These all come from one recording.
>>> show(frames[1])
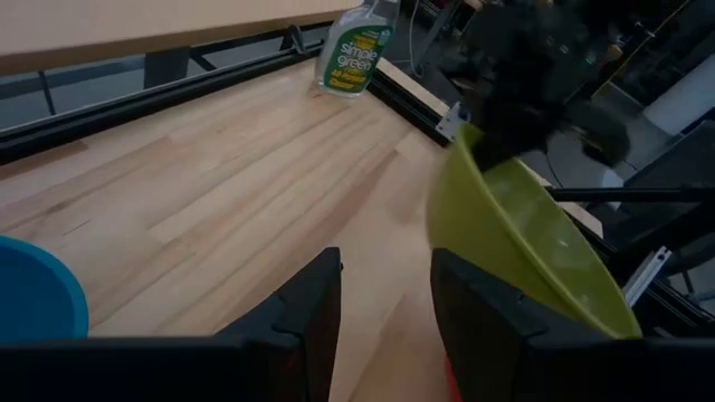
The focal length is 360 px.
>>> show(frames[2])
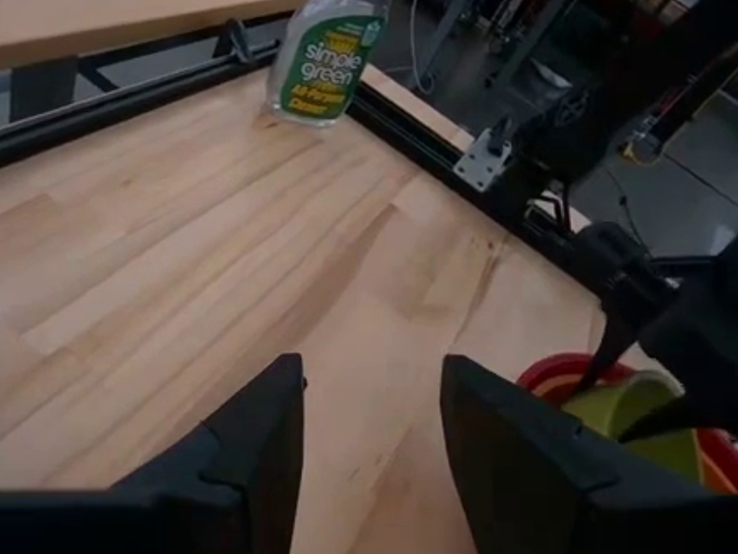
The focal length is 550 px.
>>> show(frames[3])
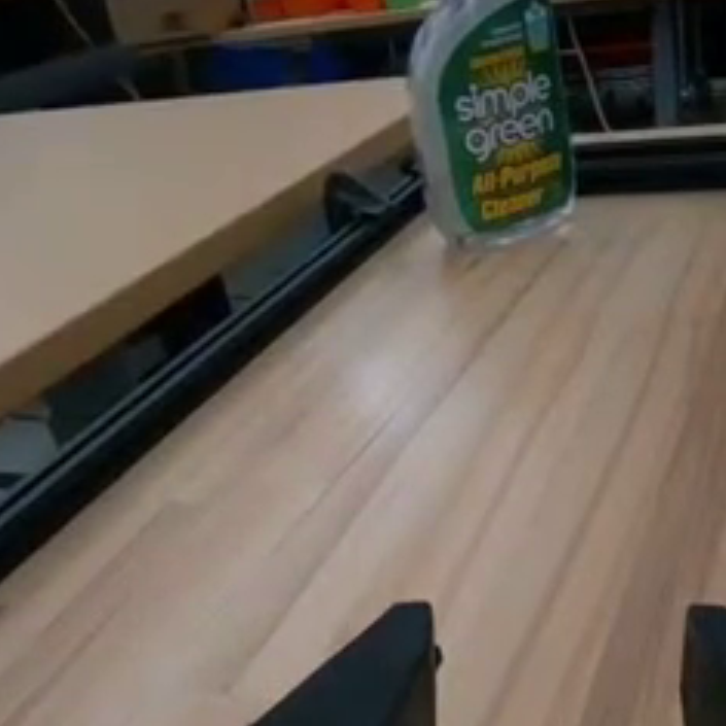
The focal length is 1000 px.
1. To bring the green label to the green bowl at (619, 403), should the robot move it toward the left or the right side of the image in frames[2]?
right
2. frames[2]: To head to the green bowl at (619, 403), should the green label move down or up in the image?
down
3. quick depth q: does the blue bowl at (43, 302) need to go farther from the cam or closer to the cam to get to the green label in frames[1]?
farther
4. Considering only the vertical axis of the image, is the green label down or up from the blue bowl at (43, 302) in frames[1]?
up
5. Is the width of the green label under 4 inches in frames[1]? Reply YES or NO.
YES.
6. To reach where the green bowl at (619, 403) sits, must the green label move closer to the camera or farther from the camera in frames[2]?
closer
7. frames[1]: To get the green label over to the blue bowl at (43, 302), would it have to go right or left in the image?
left
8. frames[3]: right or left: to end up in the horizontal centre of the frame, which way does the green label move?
left
